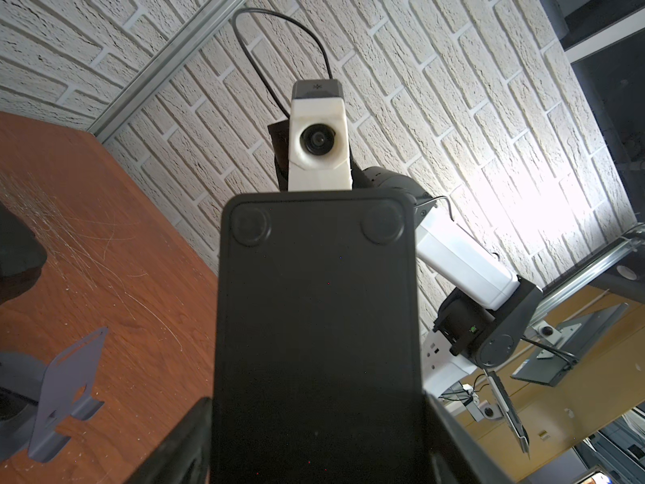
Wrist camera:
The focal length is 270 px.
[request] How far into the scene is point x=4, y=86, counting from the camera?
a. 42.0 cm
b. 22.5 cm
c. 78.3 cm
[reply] a
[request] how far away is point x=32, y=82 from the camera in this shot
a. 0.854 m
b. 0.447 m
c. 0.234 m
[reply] b
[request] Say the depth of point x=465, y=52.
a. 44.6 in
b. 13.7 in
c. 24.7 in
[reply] c
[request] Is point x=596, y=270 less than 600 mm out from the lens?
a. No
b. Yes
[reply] a
